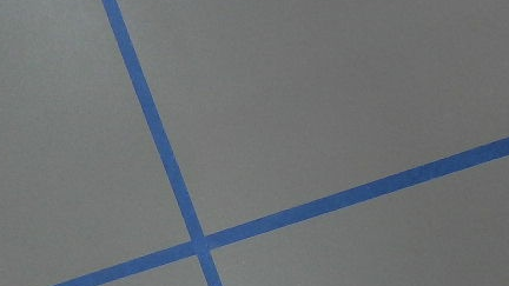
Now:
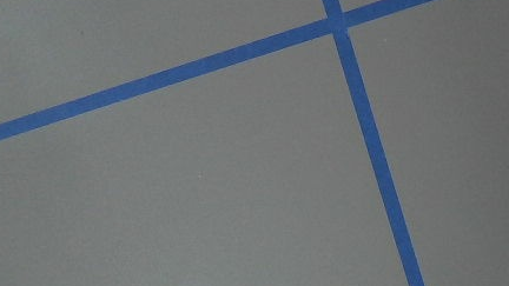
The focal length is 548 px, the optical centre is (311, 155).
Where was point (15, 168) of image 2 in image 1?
out of view
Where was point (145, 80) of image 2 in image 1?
out of view
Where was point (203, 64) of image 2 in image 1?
[91, 278]
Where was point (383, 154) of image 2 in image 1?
out of view
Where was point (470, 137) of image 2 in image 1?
out of view
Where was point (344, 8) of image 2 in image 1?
[206, 233]
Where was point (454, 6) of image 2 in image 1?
[304, 231]
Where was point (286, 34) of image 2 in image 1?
[158, 254]
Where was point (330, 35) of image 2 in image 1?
[195, 256]
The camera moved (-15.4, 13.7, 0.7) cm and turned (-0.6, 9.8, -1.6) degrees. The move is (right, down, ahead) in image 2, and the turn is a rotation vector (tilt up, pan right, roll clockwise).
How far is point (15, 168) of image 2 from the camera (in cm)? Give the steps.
In image 1: out of view, so can't triangulate
Depth ≈ 36.5 cm
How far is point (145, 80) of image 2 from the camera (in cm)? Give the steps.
In image 1: out of view, so can't triangulate
Depth ≈ 35.4 cm
